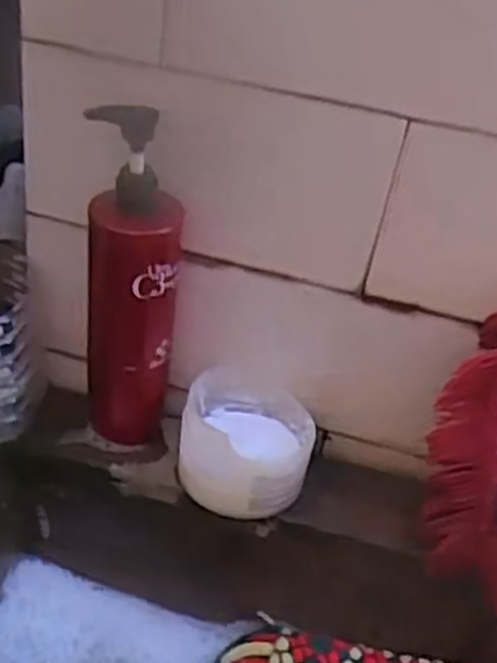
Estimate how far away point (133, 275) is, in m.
0.621
